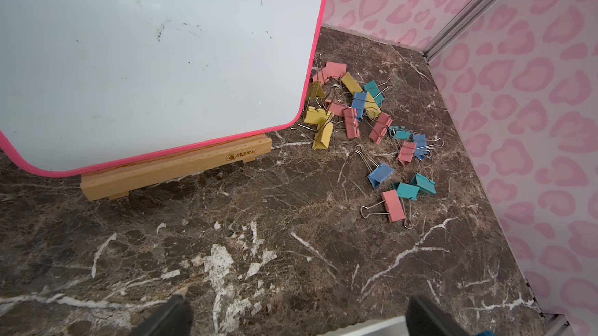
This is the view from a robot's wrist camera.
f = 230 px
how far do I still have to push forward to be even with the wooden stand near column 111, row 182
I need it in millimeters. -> Approximately 124 millimeters.
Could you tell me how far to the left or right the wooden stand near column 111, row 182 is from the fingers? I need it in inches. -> 6.8 inches left.
